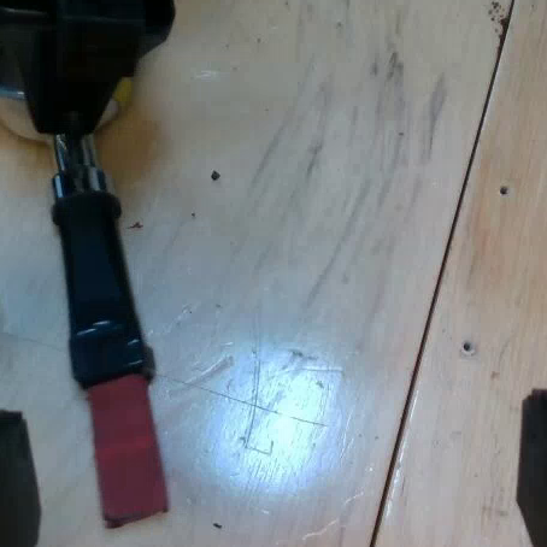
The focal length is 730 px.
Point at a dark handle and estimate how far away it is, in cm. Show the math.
Pixel: (106, 337)
Edges: (88, 193), (111, 379)
Size in the image = √((111 − 88)² + (379 − 193)²) = 187 px
Physical size ≈ 6.9 cm
Depth = focal length × physical size / size in the image = 730 × 6.9 / 187 = 26.9 cm
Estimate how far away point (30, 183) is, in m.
0.296
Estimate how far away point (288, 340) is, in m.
0.285
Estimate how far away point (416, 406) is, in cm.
28.0
